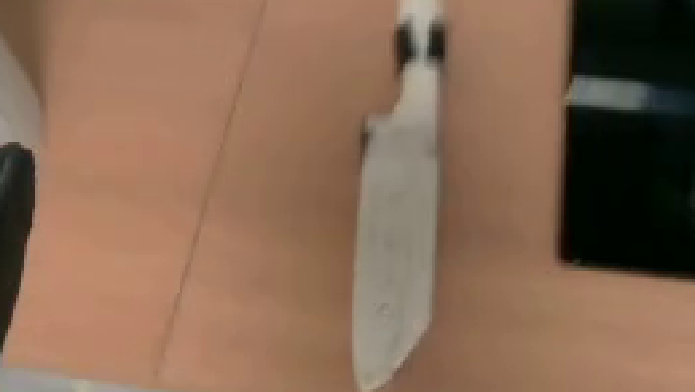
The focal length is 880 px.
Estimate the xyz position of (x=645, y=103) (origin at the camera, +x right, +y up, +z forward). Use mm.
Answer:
(160, 50, 481)

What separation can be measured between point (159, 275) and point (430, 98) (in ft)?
0.573

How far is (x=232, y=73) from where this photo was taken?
1.657ft

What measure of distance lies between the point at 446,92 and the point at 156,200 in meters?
0.169

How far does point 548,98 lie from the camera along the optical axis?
0.486 m

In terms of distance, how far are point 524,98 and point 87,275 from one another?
25.3 centimetres

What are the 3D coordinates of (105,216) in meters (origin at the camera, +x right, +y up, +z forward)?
(-0.130, -0.011, 0.465)

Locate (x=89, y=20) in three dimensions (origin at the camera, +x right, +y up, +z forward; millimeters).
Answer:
(-159, 108, 532)

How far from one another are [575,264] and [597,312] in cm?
2.7

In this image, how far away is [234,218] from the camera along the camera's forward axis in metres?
0.459

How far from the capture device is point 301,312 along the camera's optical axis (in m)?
0.433

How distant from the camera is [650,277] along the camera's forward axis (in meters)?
0.431

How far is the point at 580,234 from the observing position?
0.445 meters

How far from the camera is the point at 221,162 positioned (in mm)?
476

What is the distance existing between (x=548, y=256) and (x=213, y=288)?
0.552 feet

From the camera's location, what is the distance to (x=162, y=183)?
47.3cm

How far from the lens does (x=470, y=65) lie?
1.634ft

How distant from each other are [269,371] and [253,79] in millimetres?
173
